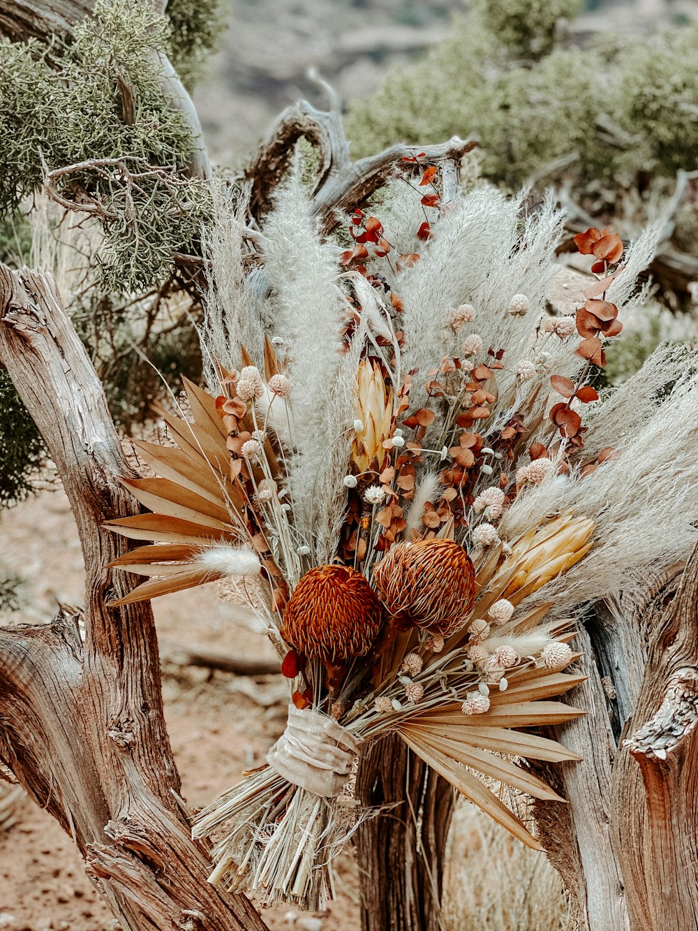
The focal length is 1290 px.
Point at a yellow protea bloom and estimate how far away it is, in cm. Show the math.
Pixel: (371, 416)
Endpoints: (364, 471), (373, 362)
Apparent size = √((373 − 364)² + (471 − 362)²) = 109 px
Physical size ≈ 8.3 cm
Depth = focal length × physical size / apparent size = 1290 × 8.3 / 109 = 98.2 cm
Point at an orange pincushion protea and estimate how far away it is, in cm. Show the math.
Pixel: (427, 584)
Endpoints: (382, 559), (472, 609)
Apparent size = √((472 − 382)² + (609 − 559)²) = 103 px
Physical size ≈ 7.1 cm
Depth = focal length × physical size / apparent size = 1290 × 7.1 / 103 = 88.9 cm
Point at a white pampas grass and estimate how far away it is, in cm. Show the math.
Pixel: (306, 334)
Endpoints: (294, 172), (308, 538)
Apparent size = √((308 − 294)² + (538 − 172)²) = 366 px
Physical size ≈ 28.0 cm
Depth = focal length × physical size / apparent size = 1290 × 28.0 / 366 = 98.7 cm
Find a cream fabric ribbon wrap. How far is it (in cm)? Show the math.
Pixel: (315, 752)
Endpoints: (286, 726), (346, 782)
Apparent size = √((346 − 286)² + (782 − 726)²) = 82 px
Physical size ≈ 6.2 cm
Depth = focal length × physical size / apparent size = 1290 × 6.2 / 82 = 97.5 cm
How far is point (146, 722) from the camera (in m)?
1.064
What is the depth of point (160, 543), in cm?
102.6
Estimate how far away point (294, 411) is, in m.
0.983
